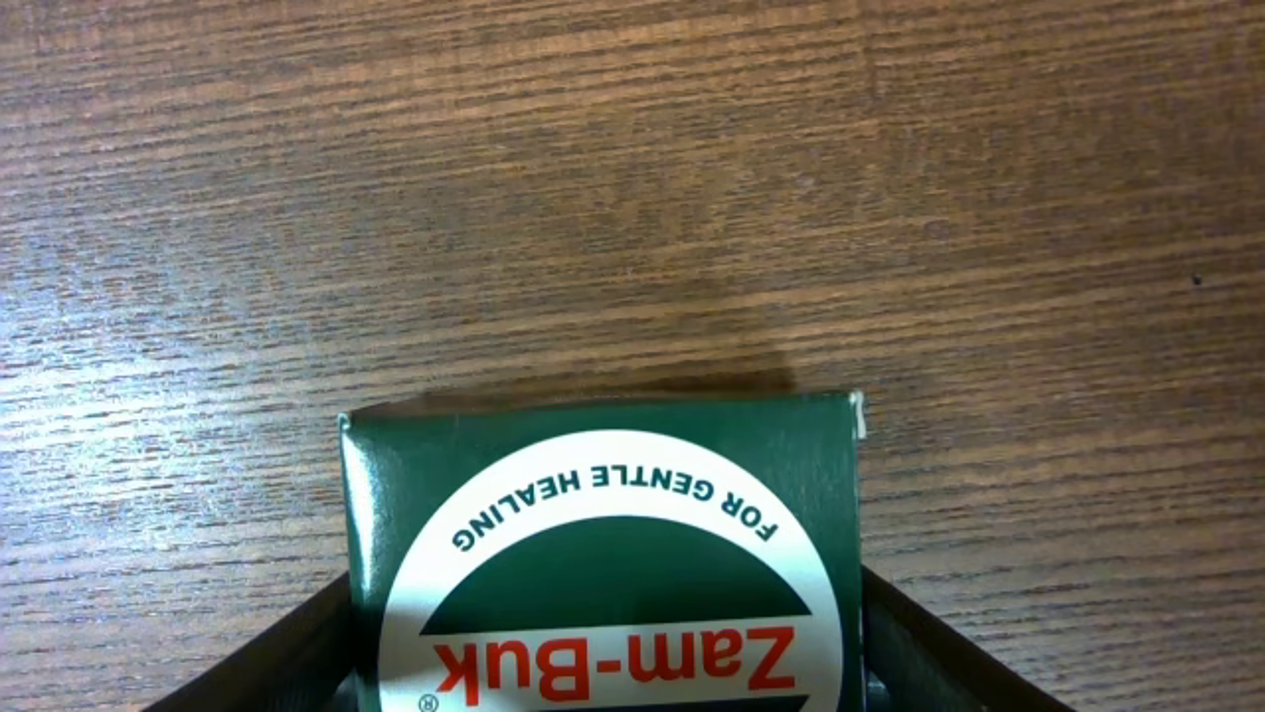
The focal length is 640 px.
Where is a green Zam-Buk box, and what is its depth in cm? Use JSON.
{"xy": [607, 560], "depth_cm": 7.8}
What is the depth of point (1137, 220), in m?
0.107
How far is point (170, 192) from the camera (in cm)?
10.8
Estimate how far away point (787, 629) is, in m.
0.079
